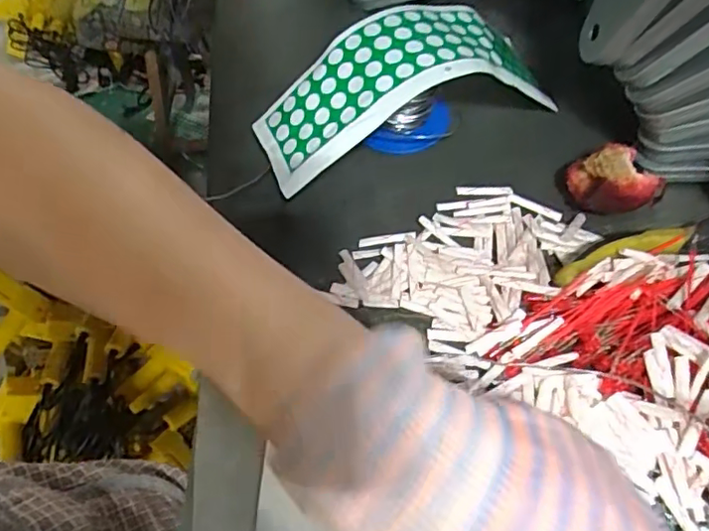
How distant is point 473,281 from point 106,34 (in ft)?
3.239

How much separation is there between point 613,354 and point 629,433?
0.038 m

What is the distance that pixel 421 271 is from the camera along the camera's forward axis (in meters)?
0.304

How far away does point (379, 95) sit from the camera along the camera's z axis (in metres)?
0.312

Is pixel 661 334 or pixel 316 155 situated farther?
pixel 316 155

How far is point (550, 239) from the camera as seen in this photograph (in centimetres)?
31.2

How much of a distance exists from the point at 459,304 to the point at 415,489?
16.3cm

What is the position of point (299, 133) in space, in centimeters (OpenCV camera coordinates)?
(-3.2, -7.6, 33.3)

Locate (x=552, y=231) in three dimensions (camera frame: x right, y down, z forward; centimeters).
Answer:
(10.9, -1.9, 31.5)

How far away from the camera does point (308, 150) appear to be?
327 millimetres

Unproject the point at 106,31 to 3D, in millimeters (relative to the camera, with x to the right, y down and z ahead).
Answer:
(-439, -416, 1023)

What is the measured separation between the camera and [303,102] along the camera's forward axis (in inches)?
13.33

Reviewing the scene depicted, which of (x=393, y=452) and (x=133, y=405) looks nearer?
(x=393, y=452)

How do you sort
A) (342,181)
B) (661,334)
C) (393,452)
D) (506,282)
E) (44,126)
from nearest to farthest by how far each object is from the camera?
1. (393,452)
2. (44,126)
3. (661,334)
4. (506,282)
5. (342,181)

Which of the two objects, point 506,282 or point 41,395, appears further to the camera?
point 41,395

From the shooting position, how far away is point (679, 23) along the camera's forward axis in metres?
0.269

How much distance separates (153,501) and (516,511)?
0.357 meters

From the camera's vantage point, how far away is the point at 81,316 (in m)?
0.937

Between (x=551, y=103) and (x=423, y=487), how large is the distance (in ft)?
1.002

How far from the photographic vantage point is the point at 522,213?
0.328m

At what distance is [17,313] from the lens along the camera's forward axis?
96.7 cm

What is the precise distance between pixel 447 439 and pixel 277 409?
0.141 ft

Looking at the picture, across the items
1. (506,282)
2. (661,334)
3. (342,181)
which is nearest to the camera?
(661,334)
